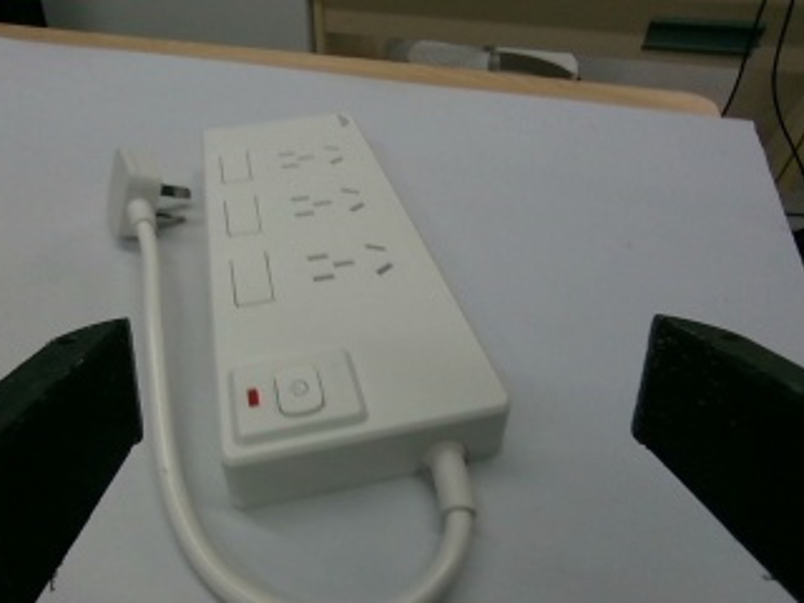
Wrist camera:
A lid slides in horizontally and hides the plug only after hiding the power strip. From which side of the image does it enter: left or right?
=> right
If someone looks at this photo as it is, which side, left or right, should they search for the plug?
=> left
